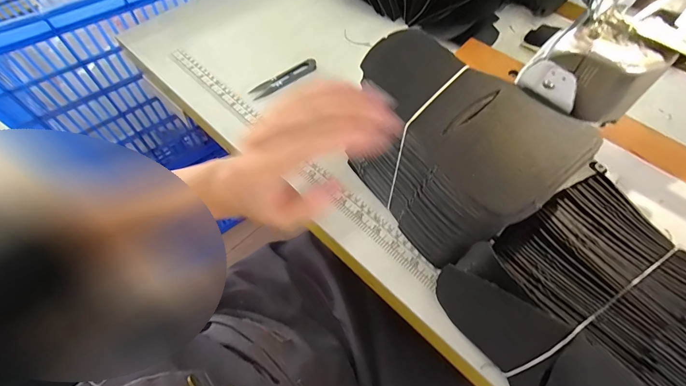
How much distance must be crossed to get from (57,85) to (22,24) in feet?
0.38

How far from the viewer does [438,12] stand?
471 millimetres

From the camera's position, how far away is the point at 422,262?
335 millimetres

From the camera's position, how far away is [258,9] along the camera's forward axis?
1.750 ft

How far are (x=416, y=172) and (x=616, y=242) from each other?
160 mm

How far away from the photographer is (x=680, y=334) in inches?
8.11

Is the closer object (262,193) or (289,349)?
(262,193)

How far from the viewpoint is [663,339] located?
0.678 ft

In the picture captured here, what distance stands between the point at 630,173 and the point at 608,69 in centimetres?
19.7

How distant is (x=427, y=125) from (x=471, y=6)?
320 millimetres

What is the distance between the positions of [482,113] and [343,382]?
333 mm

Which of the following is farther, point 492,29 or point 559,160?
point 492,29

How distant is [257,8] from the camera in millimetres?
534

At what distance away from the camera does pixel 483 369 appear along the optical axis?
28.3 cm

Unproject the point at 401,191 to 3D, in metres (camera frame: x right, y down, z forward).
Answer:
(0.056, -0.002, 0.318)

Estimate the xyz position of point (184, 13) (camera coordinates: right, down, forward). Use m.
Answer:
(-0.257, -0.290, 0.545)

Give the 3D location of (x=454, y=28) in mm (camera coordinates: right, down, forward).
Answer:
(159, -233, 475)

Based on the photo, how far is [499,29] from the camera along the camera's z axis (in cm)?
52.0

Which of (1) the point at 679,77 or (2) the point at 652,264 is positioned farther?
(1) the point at 679,77

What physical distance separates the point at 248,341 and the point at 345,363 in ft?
0.43

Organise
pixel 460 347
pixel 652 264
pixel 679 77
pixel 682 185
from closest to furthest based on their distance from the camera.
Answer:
pixel 652 264 → pixel 460 347 → pixel 682 185 → pixel 679 77

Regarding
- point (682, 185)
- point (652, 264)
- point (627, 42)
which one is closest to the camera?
point (627, 42)

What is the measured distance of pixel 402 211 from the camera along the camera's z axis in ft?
1.07
